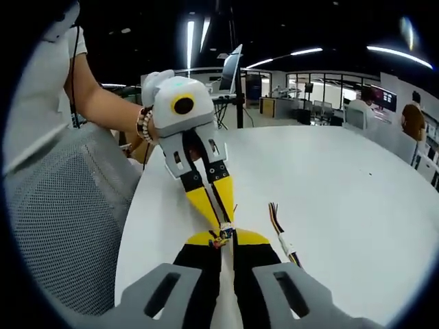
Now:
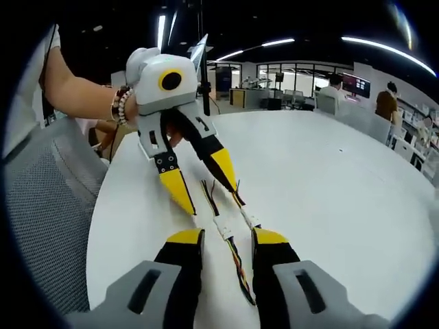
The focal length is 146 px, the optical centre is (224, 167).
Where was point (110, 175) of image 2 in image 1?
[142, 183]
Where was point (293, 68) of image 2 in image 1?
[322, 79]
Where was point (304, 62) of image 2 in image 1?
[332, 72]
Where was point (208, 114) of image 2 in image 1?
[240, 124]
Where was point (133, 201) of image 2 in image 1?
[169, 216]
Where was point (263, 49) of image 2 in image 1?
[292, 57]
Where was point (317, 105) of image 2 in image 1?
[346, 118]
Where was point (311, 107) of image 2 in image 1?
[339, 121]
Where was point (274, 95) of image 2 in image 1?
[303, 106]
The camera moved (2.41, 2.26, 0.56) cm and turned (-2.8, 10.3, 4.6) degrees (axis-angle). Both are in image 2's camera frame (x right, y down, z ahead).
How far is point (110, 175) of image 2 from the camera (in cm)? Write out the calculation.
Match in image 1: (142, 183)
Lens distortion: too large to triangulate
Depth by eye ≈ 24.2 cm
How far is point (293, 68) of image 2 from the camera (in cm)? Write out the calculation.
Match in image 1: (322, 79)
Lens distortion: too large to triangulate
Depth by eye ≈ 479.4 cm
